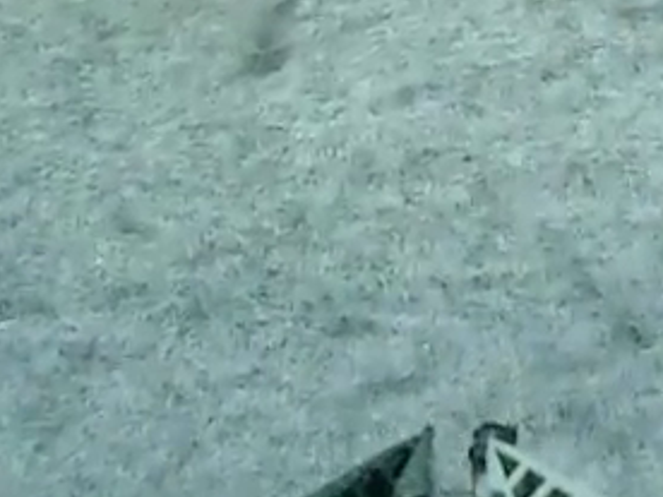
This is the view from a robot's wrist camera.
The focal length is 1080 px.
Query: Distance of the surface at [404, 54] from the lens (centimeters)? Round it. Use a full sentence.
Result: The range from the camera to the surface at [404, 54] is 26 centimeters.
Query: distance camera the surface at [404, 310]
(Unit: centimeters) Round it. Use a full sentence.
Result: The distance between the lens and the surface at [404, 310] is 22 centimeters.
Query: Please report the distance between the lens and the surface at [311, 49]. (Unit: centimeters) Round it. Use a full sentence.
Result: The depth of the surface at [311, 49] is 27 centimeters.
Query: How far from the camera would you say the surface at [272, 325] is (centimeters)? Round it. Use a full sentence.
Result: The depth of the surface at [272, 325] is 22 centimeters.
